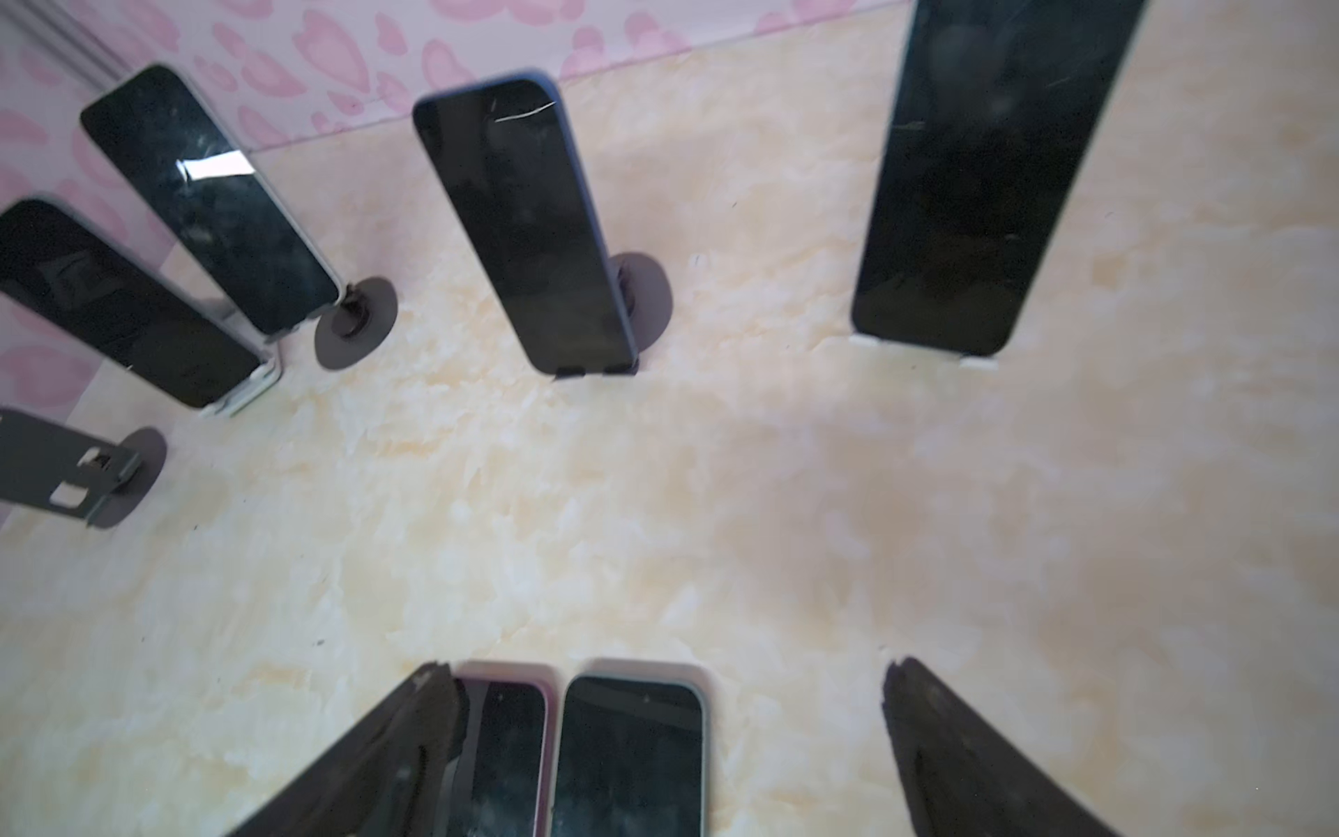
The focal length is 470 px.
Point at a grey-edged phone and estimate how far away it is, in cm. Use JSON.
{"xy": [150, 126], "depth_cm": 28.2}
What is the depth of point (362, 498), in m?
0.326
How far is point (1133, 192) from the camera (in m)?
0.252
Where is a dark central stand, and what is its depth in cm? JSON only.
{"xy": [356, 323], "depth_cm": 38.9}
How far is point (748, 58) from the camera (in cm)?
38.3
